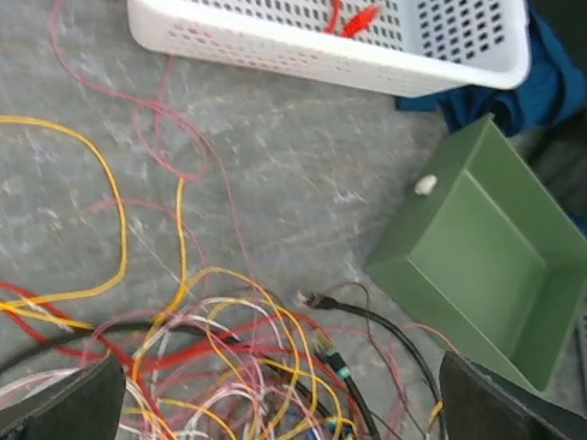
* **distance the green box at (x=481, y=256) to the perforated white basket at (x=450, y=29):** 22.0 cm
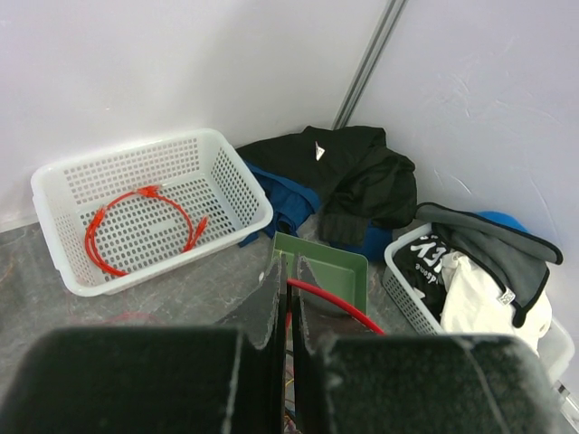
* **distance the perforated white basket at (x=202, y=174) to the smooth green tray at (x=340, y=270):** 36.9 cm
